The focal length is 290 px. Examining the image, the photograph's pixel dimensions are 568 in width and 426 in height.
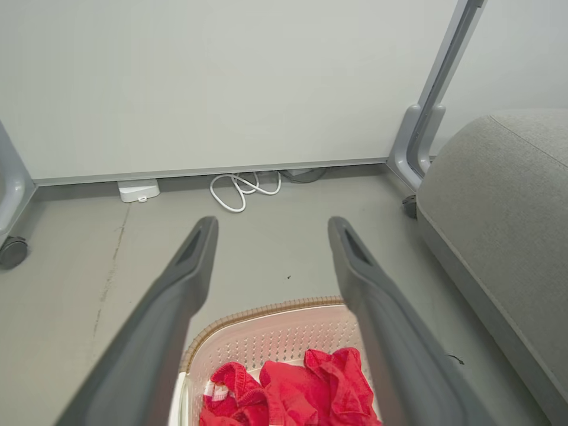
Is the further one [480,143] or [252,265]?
[252,265]

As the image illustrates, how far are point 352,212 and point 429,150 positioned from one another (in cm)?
33.5

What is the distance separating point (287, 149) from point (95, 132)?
43.6cm

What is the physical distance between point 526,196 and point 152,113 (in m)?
0.68

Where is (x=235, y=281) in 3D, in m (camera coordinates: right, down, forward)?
(-0.098, 0.137, 0.585)

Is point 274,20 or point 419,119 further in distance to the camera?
point 419,119

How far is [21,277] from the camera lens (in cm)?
53.9

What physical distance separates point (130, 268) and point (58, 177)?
11.45 inches

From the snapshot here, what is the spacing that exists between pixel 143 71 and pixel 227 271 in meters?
0.43

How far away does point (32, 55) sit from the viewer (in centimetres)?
47.8

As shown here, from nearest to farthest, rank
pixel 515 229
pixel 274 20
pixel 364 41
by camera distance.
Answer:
pixel 515 229
pixel 274 20
pixel 364 41

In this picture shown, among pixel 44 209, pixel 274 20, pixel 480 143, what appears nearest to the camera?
pixel 480 143

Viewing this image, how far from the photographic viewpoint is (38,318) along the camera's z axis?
490 mm

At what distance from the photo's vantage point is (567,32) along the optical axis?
27.30 inches

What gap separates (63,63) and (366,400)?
72.5cm

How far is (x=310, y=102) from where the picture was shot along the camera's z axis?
2.198 feet

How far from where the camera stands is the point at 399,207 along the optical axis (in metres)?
0.81

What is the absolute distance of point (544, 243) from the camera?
37.8 centimetres

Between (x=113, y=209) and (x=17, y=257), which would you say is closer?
(x=17, y=257)

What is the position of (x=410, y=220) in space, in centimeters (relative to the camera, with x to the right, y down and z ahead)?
(33.7, 1.9, 77.3)

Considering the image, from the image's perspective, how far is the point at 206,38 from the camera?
0.53 metres

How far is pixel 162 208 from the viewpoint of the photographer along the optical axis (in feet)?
2.35

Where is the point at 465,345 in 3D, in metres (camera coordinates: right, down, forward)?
(0.333, 0.244, 0.529)
